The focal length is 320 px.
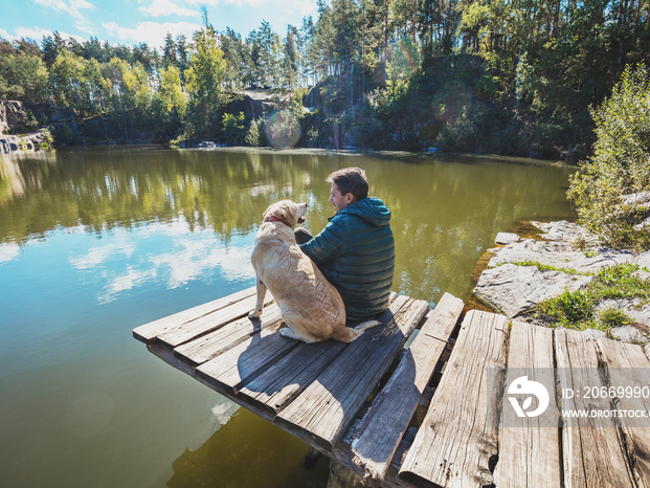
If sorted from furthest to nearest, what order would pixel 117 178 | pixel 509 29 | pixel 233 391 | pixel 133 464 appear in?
pixel 509 29, pixel 117 178, pixel 133 464, pixel 233 391

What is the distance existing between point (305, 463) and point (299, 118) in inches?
2145

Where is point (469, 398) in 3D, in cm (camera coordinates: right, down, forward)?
(108, 115, 239)

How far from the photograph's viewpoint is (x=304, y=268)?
114 inches

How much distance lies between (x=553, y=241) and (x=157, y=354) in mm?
9471

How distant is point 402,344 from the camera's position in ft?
10.3

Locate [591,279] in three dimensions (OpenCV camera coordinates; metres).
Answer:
(4.24, 0.56, 5.10)

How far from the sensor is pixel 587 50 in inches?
1140

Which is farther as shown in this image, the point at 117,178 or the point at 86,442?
the point at 117,178

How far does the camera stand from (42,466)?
3120 mm

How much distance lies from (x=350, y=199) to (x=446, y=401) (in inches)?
75.7

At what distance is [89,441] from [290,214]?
3246mm

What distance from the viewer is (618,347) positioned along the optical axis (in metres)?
2.89

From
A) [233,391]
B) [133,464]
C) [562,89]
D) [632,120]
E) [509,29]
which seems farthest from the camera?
[509,29]

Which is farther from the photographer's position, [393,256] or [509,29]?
[509,29]

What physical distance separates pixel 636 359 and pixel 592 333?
1198 mm

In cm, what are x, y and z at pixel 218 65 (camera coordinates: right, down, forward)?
(-2074, -3459, 6134)

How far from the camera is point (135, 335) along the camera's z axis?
3.27m

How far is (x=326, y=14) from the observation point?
192ft

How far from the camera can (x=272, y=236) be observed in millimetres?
3088

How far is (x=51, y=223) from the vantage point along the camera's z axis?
10.8m

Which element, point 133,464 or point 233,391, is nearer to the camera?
point 233,391

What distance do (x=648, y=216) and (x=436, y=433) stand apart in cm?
897
